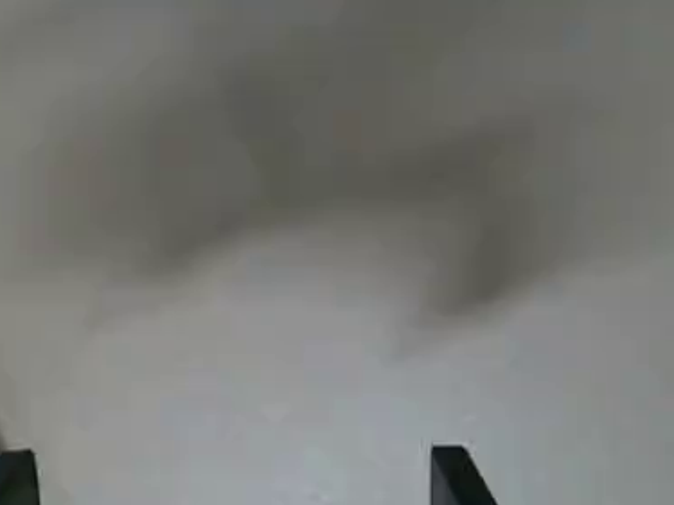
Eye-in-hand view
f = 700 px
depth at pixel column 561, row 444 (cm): 20
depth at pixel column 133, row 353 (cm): 20
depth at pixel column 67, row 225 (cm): 20
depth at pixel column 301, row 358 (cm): 20
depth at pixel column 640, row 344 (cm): 19
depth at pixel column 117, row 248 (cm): 20
